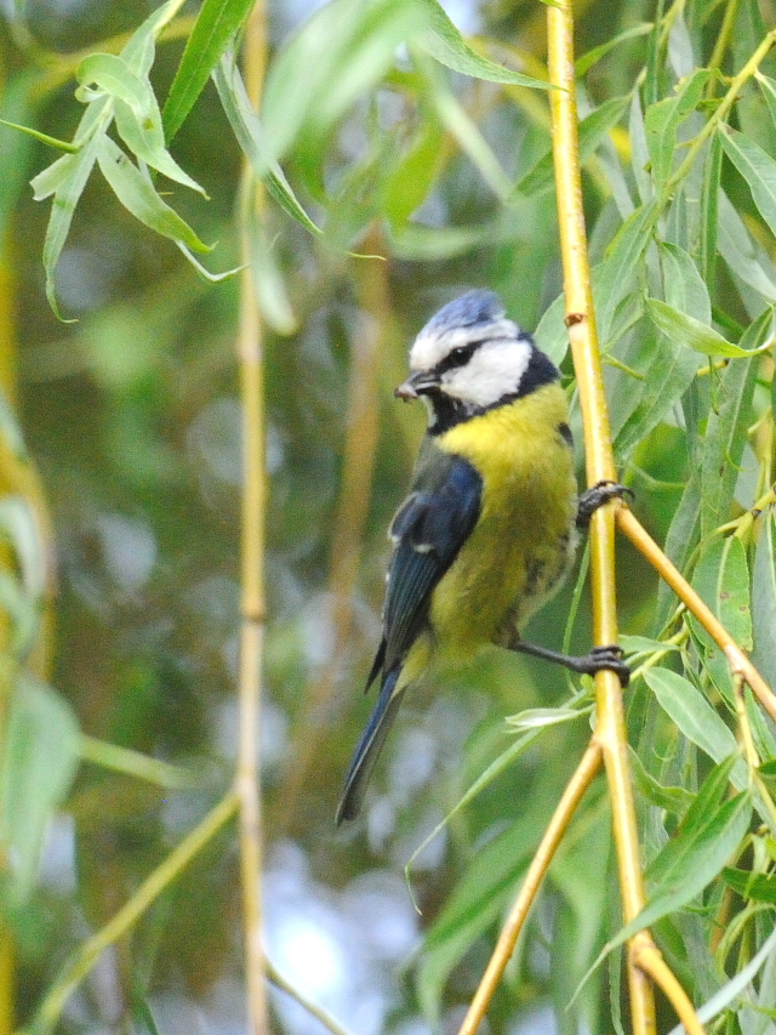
**At what distance from the camera does the bird appear (cm)? Spell it out.**
forty-two centimetres

**depth of the point at (724, 475)
In cm, please. Spell it out.**
thirty-four centimetres

**I need to know which of the point at (392, 671) and the point at (284, 534) is farther from the camera.**
the point at (284, 534)

**Camera-to-point at (725, 602) range (cm)? Spell it out.**
thirty-three centimetres

**For the log: distance between the point at (724, 475) and the bird at (478, 515) (cm)? Spell it out.**
nine centimetres

